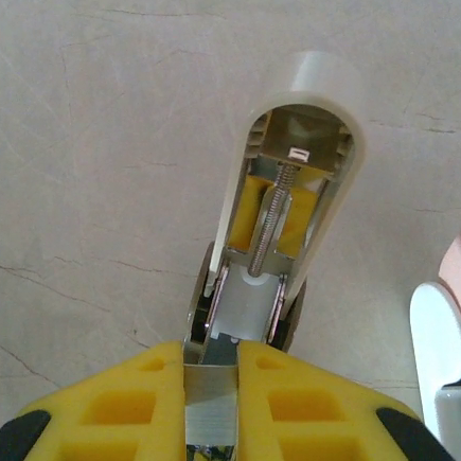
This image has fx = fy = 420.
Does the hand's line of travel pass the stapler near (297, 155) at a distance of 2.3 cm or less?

no

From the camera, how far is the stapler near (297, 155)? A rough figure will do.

roughly 8 cm

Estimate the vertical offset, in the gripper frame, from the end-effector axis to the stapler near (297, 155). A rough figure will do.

up by 5 cm

